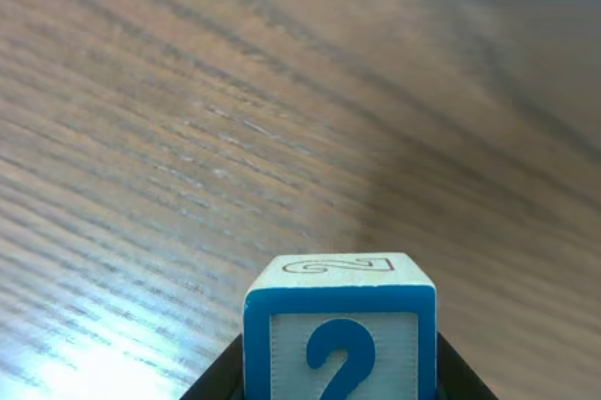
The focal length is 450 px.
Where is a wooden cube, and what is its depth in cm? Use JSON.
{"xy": [338, 307], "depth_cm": 7.4}
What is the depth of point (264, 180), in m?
0.151
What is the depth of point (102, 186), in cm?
14.9
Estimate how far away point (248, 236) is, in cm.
15.0
